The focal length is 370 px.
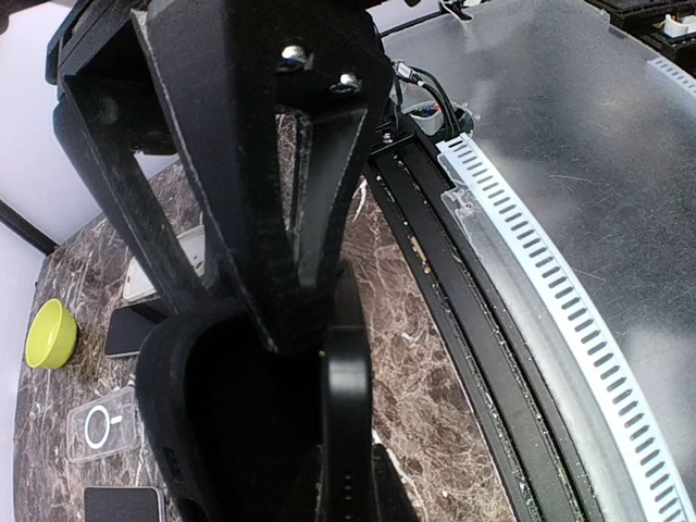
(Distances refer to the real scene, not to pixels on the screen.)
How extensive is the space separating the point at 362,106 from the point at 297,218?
3.2cm

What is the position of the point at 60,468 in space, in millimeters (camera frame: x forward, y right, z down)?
(357, -383, 282)

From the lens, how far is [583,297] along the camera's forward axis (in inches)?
10.28

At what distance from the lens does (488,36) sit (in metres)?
0.485

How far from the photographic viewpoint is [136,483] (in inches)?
12.41

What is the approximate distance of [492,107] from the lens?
40.3 cm

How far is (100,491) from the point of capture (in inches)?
12.39

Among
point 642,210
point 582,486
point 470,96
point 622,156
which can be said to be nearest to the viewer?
point 582,486

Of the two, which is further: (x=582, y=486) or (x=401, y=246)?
(x=401, y=246)

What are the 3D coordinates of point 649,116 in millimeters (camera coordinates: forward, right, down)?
(312, 369, -173)

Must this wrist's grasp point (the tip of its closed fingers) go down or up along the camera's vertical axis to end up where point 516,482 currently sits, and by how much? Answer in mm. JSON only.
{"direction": "down", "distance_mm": 104}

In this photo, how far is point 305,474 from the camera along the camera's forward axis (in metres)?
0.074

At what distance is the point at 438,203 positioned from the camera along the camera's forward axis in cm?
36.0

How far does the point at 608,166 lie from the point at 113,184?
41.0cm

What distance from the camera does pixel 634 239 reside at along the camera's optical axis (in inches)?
10.33

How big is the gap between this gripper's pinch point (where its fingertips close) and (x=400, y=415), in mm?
197

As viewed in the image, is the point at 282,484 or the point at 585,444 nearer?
the point at 282,484

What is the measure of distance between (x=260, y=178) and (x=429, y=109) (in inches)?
16.97

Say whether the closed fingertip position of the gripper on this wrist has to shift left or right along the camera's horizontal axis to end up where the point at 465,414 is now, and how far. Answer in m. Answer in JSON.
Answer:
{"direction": "right", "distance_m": 0.093}

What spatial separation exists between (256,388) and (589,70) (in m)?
0.551

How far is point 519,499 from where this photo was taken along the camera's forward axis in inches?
8.17

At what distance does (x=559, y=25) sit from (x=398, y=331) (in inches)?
22.01

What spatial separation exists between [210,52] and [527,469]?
0.292 m

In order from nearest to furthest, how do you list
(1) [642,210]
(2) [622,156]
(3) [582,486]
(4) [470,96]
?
(3) [582,486] → (1) [642,210] → (2) [622,156] → (4) [470,96]

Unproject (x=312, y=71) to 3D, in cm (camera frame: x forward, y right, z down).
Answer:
(6.8, -0.5, -3.8)

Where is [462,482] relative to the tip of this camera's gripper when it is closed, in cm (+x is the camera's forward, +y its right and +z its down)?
(13.7, 8.8, 10.6)

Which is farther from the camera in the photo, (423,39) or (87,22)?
(423,39)
